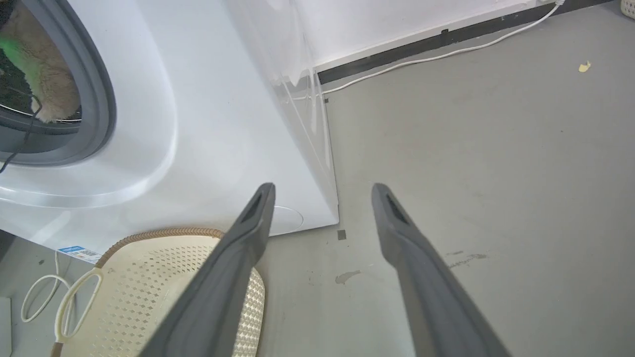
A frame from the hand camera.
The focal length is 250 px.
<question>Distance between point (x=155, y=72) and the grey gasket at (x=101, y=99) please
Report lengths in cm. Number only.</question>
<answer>7.8</answer>
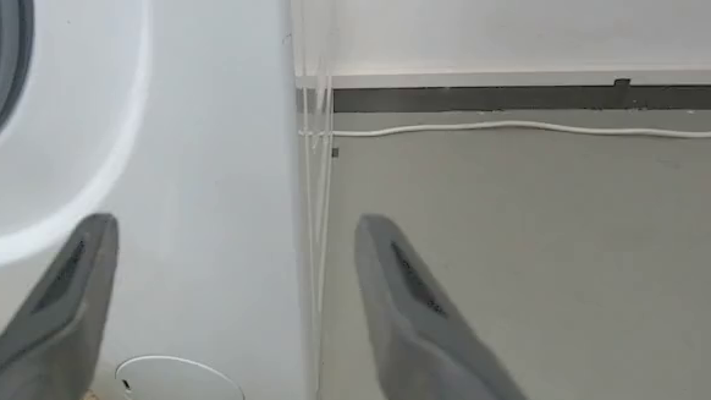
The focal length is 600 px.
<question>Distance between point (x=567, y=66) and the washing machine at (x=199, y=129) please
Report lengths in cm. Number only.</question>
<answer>69.8</answer>
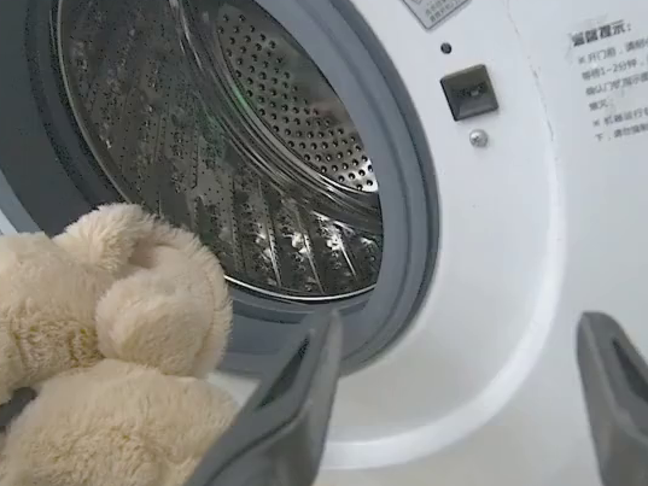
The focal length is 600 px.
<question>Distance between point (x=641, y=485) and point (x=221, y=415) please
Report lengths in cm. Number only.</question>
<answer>24.0</answer>
